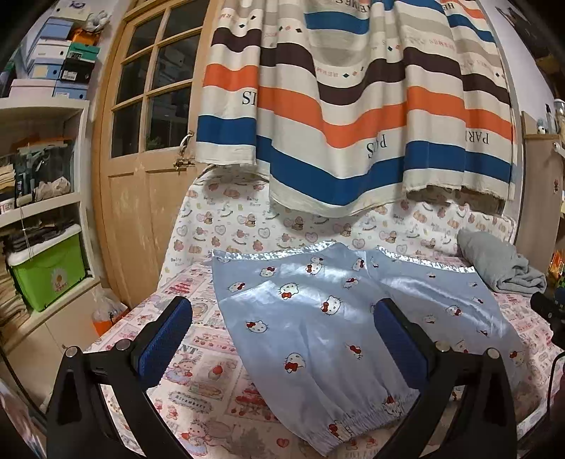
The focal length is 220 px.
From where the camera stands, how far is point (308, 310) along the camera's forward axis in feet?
0.922

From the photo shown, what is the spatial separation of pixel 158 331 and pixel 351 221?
20.47 inches

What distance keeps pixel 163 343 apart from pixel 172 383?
14.5 cm

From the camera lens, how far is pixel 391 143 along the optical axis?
0.450 meters

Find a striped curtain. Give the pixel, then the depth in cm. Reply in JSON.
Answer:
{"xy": [353, 106], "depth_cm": 42.2}

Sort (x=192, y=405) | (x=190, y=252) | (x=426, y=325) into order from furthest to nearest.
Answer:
(x=190, y=252), (x=426, y=325), (x=192, y=405)

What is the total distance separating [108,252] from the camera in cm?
93.5

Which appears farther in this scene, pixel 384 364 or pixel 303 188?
pixel 303 188

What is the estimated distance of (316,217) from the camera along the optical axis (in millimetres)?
540

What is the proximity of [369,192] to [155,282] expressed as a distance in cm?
100.1

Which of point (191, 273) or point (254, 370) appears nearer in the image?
point (254, 370)

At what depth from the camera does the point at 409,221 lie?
497 mm

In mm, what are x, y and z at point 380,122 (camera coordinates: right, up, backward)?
(210, 239, -374)

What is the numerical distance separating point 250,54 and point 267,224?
0.445 metres

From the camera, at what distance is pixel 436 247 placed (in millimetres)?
501

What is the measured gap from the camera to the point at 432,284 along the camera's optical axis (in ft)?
1.070

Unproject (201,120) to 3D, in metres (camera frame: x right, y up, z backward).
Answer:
(-0.185, 0.269, -0.427)

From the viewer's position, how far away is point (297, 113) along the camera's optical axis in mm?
391
